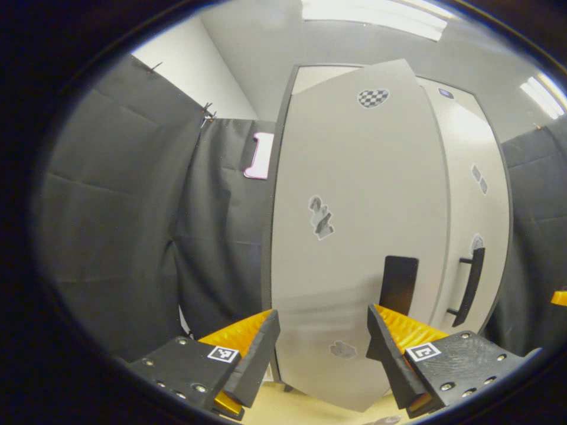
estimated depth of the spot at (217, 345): 8.0 cm
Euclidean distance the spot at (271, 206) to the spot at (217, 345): 28.0 cm
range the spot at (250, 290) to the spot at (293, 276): 62.4 cm
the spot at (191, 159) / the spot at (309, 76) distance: 86.0 cm
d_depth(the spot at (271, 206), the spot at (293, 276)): 5.5 cm
